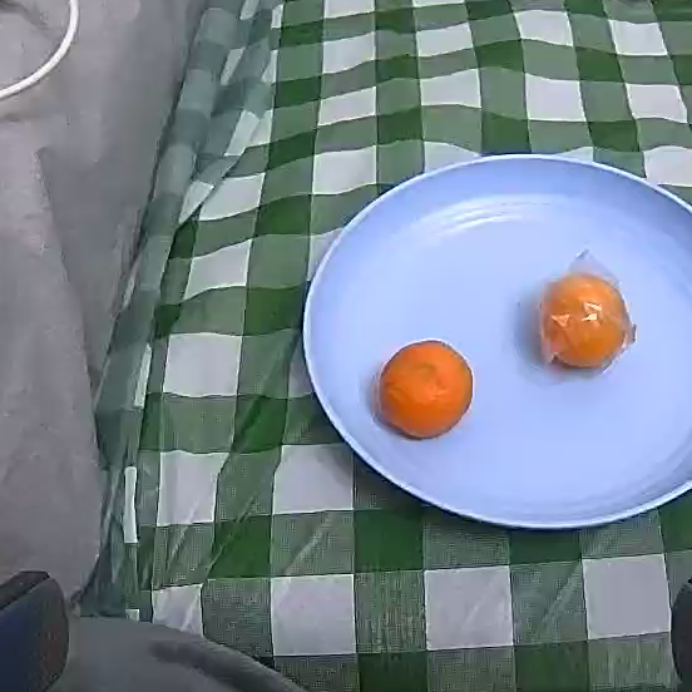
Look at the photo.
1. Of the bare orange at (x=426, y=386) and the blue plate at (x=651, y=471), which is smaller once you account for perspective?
bare orange
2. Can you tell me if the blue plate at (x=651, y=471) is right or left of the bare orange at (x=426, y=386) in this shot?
right
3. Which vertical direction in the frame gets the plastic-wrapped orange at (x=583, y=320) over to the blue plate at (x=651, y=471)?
down
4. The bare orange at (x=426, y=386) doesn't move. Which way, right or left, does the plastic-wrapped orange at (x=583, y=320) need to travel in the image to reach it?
left
